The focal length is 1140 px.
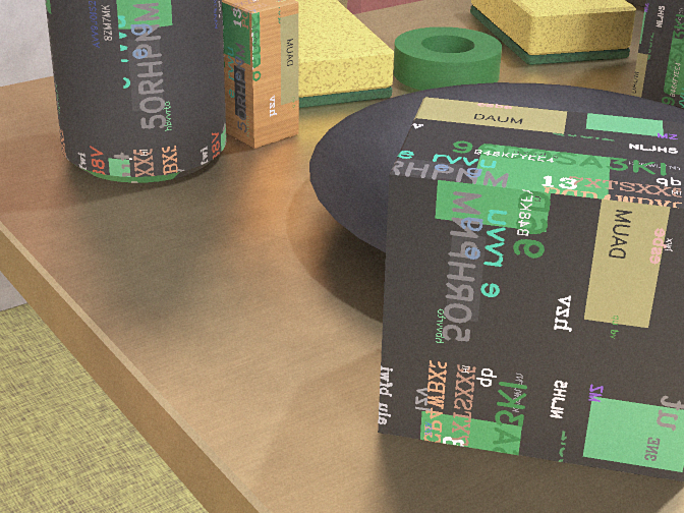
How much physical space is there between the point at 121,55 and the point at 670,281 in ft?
0.93

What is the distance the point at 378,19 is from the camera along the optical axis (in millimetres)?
779

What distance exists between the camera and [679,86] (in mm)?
646

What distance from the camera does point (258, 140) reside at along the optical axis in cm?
59.0

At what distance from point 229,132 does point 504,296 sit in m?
0.28

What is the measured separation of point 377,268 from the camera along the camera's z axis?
0.49 meters

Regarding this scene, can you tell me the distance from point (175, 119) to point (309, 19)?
17.7 centimetres

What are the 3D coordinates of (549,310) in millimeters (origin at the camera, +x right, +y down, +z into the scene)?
(64, 17, 351)

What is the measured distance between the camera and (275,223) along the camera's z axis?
0.52m

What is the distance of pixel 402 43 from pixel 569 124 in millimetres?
320

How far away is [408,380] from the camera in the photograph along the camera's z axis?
0.38 meters

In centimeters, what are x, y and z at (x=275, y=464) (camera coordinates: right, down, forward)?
(-2.2, 6.8, 37.5)

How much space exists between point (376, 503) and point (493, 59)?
0.37m

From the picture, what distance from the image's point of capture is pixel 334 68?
635 mm

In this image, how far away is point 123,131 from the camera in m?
0.54

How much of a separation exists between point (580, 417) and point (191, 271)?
7.35 inches

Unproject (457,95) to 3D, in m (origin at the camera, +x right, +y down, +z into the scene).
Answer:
(0.061, -0.085, 0.606)

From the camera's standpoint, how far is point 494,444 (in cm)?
38.1
